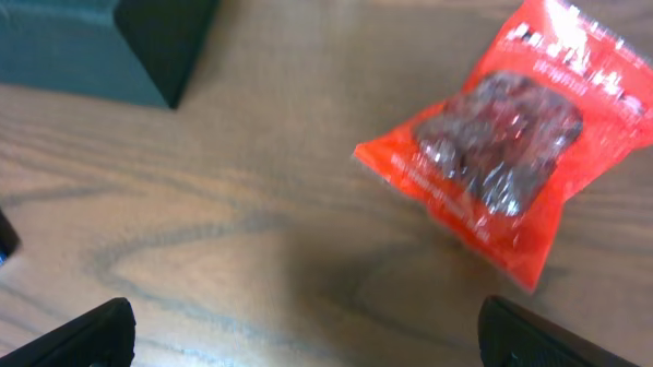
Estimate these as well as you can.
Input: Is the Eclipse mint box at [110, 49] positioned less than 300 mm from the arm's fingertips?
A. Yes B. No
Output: A.
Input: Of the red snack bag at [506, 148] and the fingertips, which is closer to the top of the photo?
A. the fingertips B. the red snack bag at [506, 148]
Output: B.
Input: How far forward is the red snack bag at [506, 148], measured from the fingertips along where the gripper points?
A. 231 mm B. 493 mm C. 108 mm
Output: C.
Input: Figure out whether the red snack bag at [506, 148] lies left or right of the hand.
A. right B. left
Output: A.
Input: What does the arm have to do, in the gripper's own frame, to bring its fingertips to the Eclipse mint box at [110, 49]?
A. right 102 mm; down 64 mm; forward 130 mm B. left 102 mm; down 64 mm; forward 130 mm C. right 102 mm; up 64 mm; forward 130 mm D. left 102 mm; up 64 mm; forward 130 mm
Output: D.
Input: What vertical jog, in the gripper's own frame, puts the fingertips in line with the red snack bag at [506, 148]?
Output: up 17 mm
